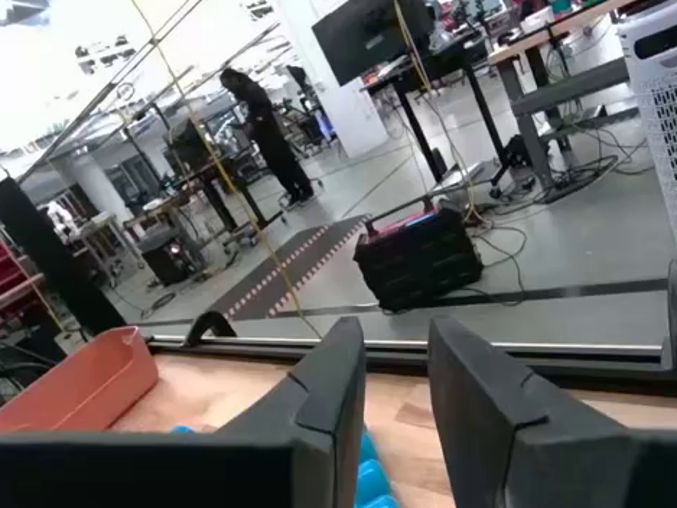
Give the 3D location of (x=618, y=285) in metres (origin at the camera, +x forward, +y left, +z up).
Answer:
(1.732, -1.055, -0.117)

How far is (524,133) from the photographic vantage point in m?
2.736

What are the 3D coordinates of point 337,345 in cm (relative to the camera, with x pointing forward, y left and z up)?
(8.7, 0.0, -1.7)

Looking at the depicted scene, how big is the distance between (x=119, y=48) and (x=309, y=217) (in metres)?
2.556

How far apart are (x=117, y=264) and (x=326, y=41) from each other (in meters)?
3.268

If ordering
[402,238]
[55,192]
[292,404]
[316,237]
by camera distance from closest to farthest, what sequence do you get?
[292,404]
[402,238]
[316,237]
[55,192]

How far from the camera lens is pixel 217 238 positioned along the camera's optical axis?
5032 millimetres

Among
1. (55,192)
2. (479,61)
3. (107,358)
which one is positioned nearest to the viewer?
(107,358)

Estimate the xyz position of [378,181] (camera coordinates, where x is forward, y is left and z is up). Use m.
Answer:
(4.289, -0.373, 0.665)

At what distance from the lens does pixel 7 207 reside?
3.347 m

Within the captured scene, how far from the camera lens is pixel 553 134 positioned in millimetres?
2873

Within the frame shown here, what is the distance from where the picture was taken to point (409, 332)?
6.860ft

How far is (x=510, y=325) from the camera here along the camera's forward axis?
6.010ft

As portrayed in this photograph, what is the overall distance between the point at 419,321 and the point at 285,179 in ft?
9.764

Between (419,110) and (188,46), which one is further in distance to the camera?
(188,46)

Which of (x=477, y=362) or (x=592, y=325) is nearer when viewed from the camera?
(x=477, y=362)

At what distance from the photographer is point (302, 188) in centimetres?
480.8

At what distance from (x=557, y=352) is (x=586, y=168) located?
2.873 metres

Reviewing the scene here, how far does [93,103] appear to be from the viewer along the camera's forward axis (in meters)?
4.502

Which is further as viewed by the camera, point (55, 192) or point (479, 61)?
point (55, 192)

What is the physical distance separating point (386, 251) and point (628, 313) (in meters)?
1.062

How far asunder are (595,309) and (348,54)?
7.140 ft

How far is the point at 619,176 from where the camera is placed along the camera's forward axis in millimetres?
2510
